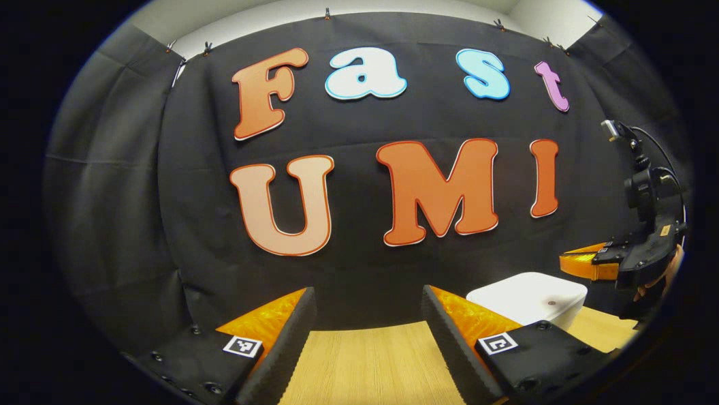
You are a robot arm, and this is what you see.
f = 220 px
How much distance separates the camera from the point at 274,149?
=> About 0.532m
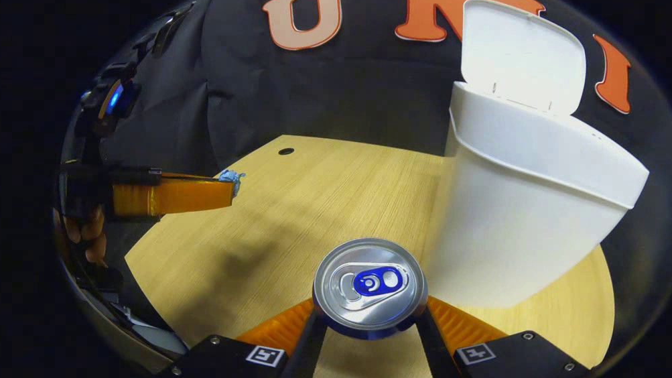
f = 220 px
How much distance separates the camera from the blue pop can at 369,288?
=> About 0.101m
